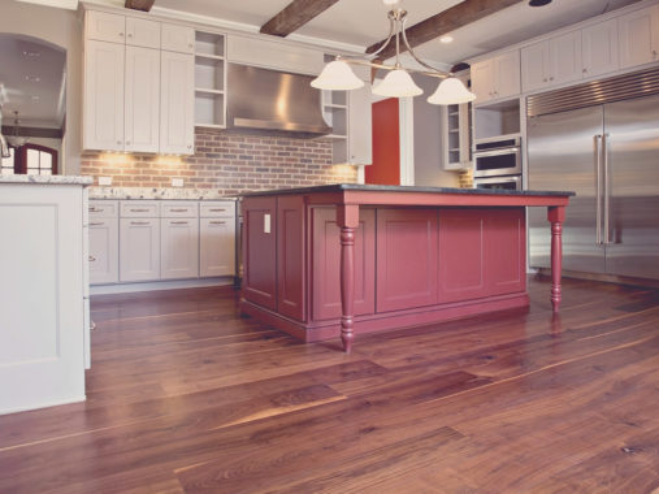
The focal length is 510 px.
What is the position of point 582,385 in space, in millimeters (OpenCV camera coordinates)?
(998, 546, 2039)

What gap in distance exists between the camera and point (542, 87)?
543 centimetres

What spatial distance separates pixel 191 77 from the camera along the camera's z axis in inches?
198

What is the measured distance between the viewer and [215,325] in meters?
3.17

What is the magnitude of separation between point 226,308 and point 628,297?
10.5 feet

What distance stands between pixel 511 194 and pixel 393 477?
2364 mm

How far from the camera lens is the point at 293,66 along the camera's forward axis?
221 inches

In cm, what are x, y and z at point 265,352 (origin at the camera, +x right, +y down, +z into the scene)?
(-32, 52, 253)

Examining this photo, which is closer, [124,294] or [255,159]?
[124,294]

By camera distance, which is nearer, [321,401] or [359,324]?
[321,401]

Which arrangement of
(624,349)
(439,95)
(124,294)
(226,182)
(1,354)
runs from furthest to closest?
(226,182), (124,294), (439,95), (624,349), (1,354)

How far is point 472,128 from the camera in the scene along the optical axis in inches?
252

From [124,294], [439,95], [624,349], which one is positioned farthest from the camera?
[124,294]

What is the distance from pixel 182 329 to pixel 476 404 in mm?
1862

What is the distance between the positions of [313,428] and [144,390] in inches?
29.5

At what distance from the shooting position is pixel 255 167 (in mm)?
5762

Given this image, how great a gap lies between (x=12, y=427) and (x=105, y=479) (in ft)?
1.83

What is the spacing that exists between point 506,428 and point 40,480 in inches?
52.4

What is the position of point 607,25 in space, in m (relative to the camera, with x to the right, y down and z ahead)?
(2.59, -2.07, 4.83)

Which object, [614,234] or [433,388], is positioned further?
[614,234]

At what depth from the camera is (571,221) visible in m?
5.22

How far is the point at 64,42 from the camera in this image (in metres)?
4.75

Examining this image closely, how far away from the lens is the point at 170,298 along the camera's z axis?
430 centimetres
